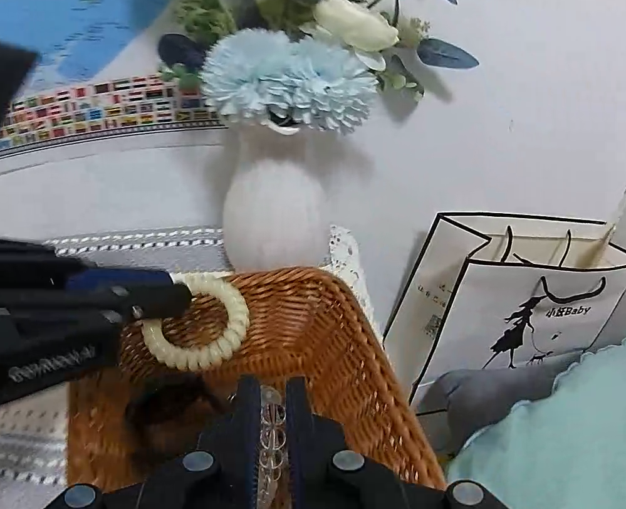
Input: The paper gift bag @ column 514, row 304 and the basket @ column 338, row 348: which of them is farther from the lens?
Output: the paper gift bag
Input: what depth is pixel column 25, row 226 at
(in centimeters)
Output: 35.6 centimeters
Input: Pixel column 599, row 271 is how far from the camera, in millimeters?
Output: 375 millimeters
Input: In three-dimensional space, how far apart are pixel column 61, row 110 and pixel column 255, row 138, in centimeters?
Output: 21.1 centimeters
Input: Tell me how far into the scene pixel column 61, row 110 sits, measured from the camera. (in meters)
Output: 0.294 meters
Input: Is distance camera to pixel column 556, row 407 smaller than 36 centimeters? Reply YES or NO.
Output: YES
